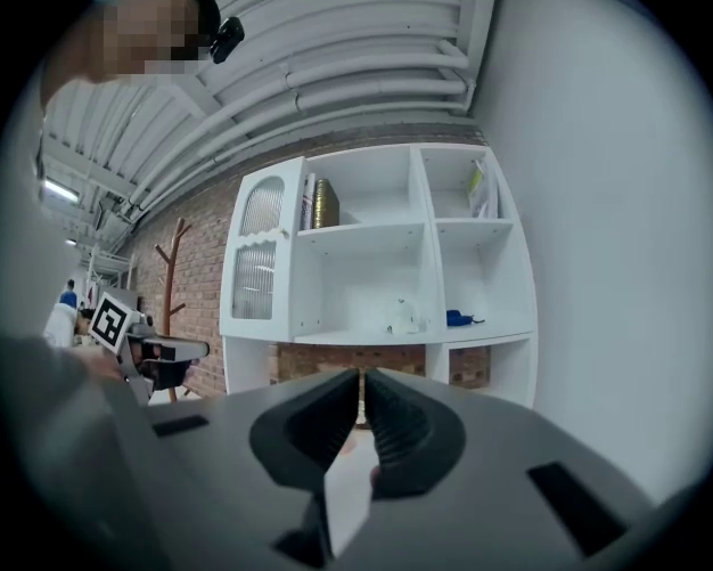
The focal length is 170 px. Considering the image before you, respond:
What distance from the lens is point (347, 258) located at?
0.716m

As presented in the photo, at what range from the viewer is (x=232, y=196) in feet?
3.391

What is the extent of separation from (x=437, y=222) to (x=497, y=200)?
238 mm

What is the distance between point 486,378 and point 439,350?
1.519ft

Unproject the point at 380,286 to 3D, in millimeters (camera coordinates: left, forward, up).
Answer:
(-97, 674, -5)

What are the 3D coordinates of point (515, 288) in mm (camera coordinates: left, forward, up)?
(-482, 410, -12)

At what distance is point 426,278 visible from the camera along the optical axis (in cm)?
48.7

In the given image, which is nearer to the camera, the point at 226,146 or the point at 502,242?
the point at 502,242

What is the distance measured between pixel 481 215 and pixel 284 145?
4.577ft

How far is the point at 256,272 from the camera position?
0.507 metres

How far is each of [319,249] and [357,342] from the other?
0.369 meters

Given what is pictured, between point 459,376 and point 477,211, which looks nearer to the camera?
point 477,211

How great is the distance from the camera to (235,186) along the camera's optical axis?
1.053m

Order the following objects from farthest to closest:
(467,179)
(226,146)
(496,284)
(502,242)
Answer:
(226,146) > (467,179) > (496,284) > (502,242)

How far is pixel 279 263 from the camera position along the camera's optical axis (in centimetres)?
48.3

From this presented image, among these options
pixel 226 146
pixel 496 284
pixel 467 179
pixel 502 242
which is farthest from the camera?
pixel 226 146

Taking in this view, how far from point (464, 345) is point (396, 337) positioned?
0.571 feet

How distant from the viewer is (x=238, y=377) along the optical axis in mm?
532

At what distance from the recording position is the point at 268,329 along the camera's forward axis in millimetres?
461

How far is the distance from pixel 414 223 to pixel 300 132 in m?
1.285

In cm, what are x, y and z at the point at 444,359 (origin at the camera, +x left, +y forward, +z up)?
(-22.0, 38.4, -18.6)

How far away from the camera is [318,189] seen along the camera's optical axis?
560 mm

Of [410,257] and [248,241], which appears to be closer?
[248,241]
